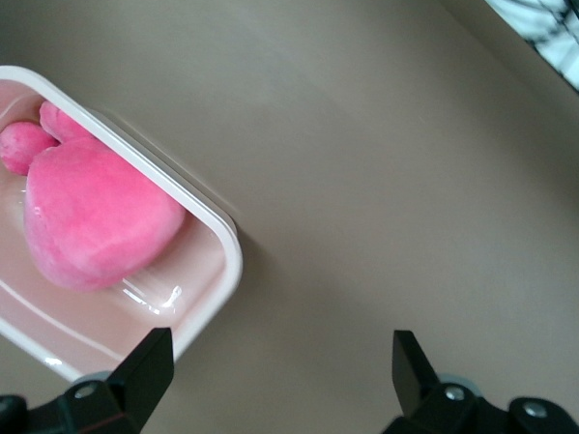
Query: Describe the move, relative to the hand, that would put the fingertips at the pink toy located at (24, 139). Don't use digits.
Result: thirty-one centimetres left; ten centimetres up; twenty-seven centimetres forward
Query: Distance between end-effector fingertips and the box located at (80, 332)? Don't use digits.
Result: thirty-eight centimetres
